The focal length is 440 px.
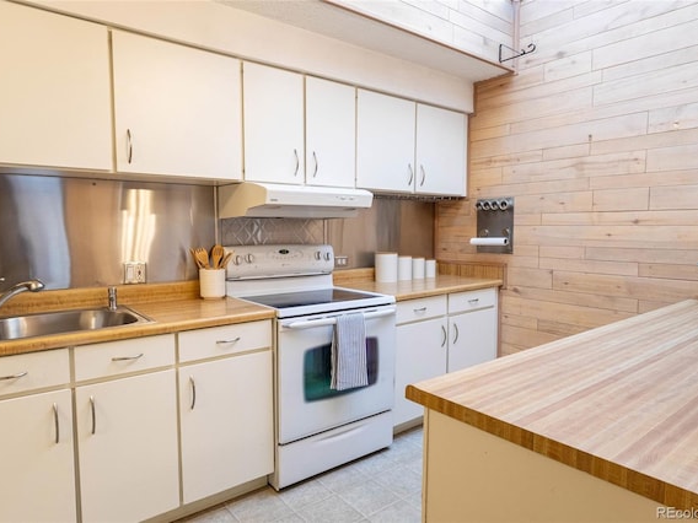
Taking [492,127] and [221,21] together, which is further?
[492,127]

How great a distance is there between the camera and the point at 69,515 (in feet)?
5.34

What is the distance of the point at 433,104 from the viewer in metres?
3.09

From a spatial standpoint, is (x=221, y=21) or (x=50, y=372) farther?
(x=221, y=21)

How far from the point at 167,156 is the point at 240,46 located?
660 millimetres

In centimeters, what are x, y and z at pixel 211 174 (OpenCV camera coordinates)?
(-67, -42, 217)

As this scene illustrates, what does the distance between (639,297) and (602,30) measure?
1.58 meters

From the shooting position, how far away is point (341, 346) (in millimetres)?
2212

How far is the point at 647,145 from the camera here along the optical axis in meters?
2.48

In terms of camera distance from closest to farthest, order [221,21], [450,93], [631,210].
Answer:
[221,21] → [631,210] → [450,93]

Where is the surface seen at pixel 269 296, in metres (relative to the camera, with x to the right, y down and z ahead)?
(-0.47, 0.21, 2.63)

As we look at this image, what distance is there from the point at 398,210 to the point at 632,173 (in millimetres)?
1520

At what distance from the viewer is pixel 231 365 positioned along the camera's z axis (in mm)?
1971

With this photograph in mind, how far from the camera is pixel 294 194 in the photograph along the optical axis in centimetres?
228

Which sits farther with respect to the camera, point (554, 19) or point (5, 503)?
point (554, 19)

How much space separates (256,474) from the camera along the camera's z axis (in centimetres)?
209

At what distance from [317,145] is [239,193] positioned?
1.76 feet

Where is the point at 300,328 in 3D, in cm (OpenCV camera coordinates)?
(-23, 32, 211)

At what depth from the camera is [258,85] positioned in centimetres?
227

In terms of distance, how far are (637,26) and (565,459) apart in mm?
2689

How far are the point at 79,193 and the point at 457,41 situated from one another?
2.29 m

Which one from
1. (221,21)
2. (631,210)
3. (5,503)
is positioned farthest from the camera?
(631,210)

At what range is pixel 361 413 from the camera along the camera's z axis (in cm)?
240
